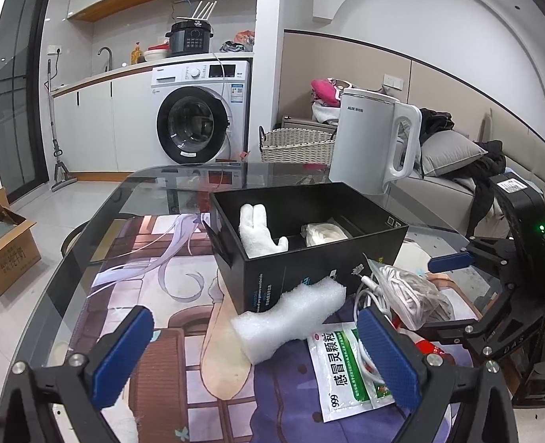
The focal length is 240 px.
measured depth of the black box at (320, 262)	7.3 in
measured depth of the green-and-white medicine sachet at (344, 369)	6.1 in
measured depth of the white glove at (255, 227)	9.7 in
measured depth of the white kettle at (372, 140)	18.2 in
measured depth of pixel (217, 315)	7.9 in
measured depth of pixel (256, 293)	6.8 in
